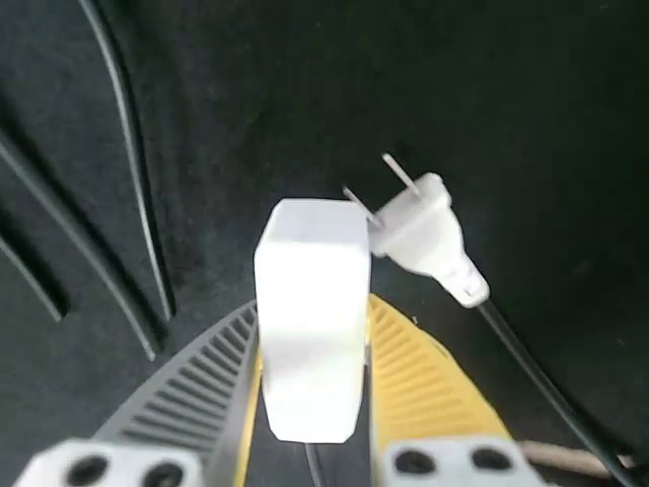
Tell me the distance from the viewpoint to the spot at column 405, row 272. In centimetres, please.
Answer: 13.4 cm
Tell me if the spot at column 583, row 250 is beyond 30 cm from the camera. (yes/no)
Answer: No
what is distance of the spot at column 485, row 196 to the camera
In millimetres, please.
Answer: 125 mm
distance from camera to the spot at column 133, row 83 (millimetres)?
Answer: 112 mm
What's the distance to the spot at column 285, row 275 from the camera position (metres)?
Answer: 0.098 m
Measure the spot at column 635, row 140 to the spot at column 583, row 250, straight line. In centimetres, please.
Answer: 3.2 cm
